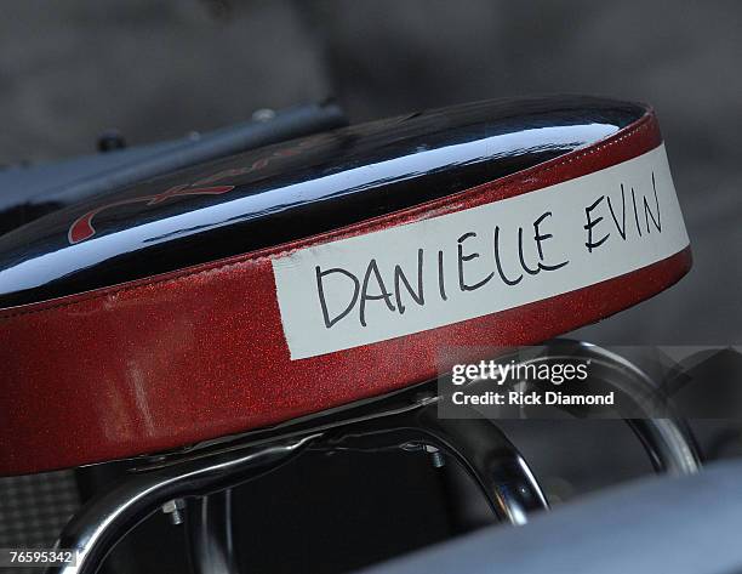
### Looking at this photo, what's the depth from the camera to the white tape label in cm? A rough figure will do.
97 centimetres

